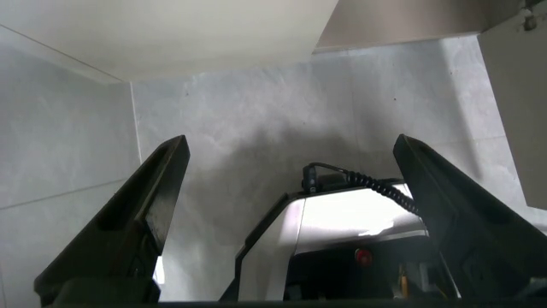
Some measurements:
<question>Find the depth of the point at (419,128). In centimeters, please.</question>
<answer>approximately 73.2 centimeters</answer>
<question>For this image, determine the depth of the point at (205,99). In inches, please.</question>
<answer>approximately 28.1 inches</answer>
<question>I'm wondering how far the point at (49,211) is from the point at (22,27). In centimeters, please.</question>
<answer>approximately 25.8 centimeters</answer>
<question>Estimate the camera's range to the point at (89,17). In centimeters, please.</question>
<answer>approximately 30.2 centimeters</answer>
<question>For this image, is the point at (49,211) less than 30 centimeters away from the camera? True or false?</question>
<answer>false</answer>
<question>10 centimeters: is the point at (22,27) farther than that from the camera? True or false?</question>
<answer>true</answer>
